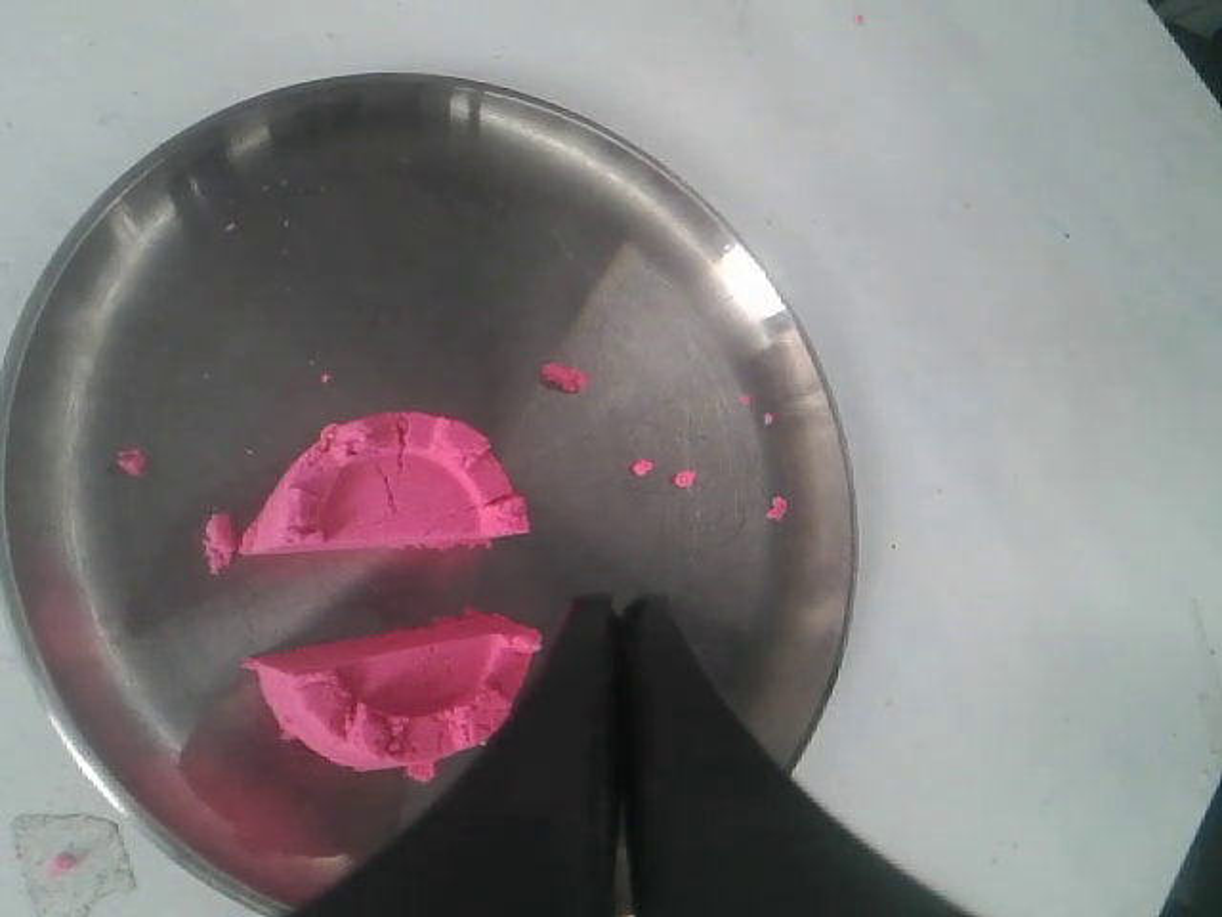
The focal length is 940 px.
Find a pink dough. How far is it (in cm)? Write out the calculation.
Pixel: (405, 698)
Opposite edges: (282, 731), (523, 679)
Size in the image = sqrt((523 - 282)^2 + (731 - 679)^2) = 247 px
True size ≈ 6.2 cm
Depth = focal length * true size / size in the image = 940 * 6.2 / 247 = 23.6 cm
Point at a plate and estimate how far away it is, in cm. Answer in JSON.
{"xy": [350, 247], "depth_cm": 29.5}
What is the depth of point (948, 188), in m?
0.44
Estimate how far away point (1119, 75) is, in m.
0.55
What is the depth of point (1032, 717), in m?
0.36
